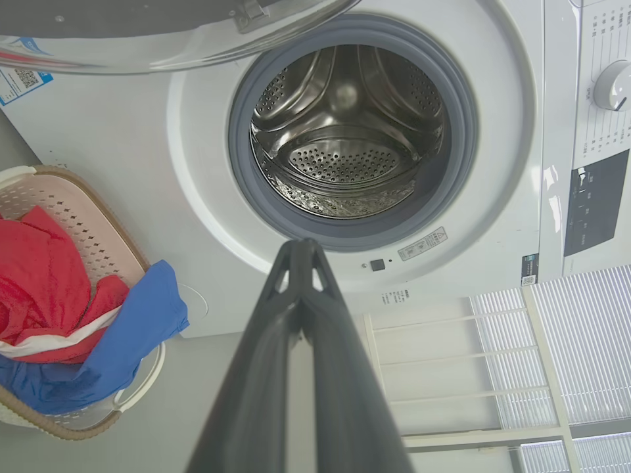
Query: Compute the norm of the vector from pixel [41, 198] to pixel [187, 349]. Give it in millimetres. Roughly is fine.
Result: 474
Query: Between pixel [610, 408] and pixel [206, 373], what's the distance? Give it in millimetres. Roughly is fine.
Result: 2302
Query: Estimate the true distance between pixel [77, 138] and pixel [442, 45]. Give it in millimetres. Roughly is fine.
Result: 513
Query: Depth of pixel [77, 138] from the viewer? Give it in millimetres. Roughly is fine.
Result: 459
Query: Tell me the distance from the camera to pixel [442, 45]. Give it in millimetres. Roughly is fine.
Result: 369
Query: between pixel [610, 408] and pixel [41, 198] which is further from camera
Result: pixel [610, 408]
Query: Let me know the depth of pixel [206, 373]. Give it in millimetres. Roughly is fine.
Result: 810
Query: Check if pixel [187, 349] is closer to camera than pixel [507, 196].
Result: no
